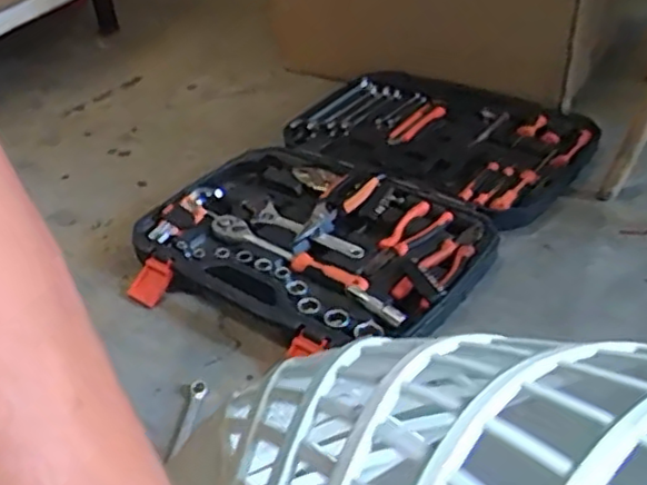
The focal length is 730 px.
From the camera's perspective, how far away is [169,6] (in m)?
1.947

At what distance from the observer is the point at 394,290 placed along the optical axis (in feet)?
2.797

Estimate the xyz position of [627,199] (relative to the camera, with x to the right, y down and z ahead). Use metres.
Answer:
(0.403, -0.057, 1.002)

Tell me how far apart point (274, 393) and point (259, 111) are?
3.457ft

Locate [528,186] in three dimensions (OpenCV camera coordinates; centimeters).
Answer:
(28.8, -7.9, 105.3)

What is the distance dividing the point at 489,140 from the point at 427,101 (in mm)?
123

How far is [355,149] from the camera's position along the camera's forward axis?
3.709ft

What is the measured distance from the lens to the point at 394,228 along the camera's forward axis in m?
0.937

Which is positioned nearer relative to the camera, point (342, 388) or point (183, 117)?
point (342, 388)

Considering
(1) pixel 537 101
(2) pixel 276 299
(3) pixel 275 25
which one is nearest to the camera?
(2) pixel 276 299

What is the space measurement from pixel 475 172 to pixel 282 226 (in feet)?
0.921

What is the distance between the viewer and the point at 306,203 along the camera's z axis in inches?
40.34

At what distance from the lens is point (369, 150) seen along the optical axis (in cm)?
112.5

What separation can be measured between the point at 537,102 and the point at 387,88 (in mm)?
249

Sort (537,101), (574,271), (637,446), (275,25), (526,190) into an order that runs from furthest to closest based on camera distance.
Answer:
(275,25) → (537,101) → (526,190) → (574,271) → (637,446)

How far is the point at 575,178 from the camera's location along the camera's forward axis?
1.059m

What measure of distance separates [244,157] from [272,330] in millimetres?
376

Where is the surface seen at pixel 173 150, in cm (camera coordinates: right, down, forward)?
(-26.7, -16.4, 129.3)

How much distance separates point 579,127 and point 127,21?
1.365m

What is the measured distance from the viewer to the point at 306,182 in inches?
41.65

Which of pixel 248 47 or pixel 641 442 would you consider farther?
pixel 248 47

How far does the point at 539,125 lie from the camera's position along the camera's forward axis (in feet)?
3.648

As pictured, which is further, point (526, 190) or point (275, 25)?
point (275, 25)
